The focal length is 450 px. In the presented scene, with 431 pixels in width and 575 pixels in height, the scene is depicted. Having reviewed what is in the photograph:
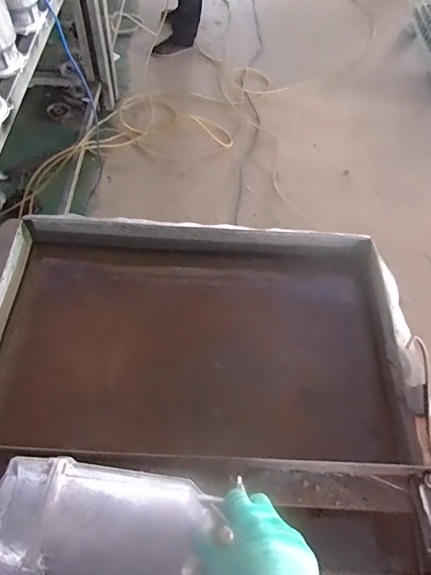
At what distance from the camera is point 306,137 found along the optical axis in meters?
2.234

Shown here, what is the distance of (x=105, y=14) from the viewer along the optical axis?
1.903 metres

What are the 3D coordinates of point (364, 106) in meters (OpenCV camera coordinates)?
(0.821, -1.003, 2.449)

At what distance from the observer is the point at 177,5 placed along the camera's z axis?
2427 mm

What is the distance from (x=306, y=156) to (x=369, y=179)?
0.311 metres

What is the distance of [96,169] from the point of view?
75.95 inches

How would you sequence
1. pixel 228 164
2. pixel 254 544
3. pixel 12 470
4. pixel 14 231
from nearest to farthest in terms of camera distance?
pixel 254 544
pixel 12 470
pixel 14 231
pixel 228 164

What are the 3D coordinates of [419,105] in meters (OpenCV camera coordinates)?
(1.147, -1.031, 2.528)

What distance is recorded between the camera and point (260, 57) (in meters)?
2.562

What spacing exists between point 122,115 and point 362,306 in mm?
1790

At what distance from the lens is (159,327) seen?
92.1 cm

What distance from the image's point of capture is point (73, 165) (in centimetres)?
184.2

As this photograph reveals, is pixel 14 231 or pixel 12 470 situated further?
pixel 14 231

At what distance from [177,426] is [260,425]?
0.157 meters

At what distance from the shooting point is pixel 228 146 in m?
2.220

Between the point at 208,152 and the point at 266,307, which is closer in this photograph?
the point at 266,307

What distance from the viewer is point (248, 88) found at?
8.017ft

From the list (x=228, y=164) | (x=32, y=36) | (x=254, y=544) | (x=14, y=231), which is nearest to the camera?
(x=254, y=544)

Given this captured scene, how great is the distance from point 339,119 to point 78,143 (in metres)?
1.372

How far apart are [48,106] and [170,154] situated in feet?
2.284

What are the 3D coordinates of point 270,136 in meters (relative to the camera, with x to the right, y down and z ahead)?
(0.281, -0.779, 2.259)

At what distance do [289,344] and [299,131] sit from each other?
1634 mm

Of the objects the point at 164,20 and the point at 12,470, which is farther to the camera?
the point at 164,20
